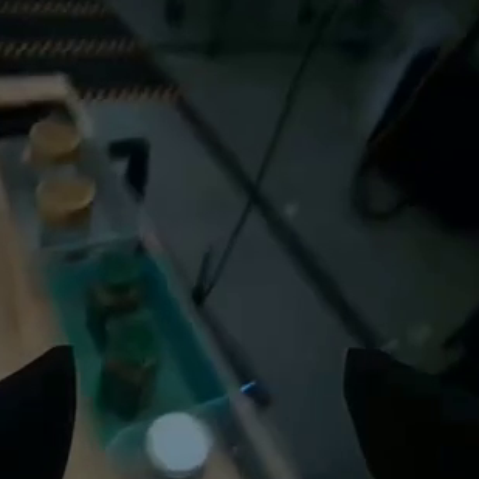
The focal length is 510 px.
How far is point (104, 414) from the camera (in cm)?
48.5
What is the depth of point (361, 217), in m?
2.20
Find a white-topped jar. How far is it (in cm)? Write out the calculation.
Pixel: (175, 439)
Endpoints: (145, 464), (203, 470)
Span in the image = sqrt((203 - 145)**2 + (470 - 464)**2) = 58 px
True span ~ 4.1 cm
Distance = focal length * true span / span in the image = 510 * 4.1 / 58 = 36.1 cm
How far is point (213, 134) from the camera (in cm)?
244.0
